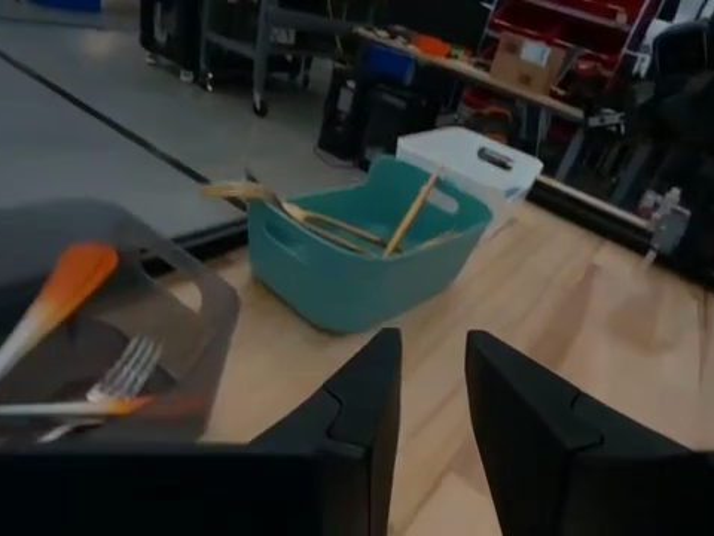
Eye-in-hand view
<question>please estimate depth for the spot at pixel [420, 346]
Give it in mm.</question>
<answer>375 millimetres</answer>
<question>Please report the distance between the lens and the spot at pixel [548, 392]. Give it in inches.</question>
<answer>2.8 inches</answer>
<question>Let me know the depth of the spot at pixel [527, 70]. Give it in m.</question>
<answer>2.685 metres</answer>
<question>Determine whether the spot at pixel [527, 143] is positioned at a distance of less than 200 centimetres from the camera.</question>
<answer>Nope</answer>
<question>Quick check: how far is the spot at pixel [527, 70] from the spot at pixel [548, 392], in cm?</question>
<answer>300.8 centimetres</answer>
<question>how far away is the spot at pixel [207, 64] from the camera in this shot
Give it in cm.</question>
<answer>384.8 centimetres</answer>
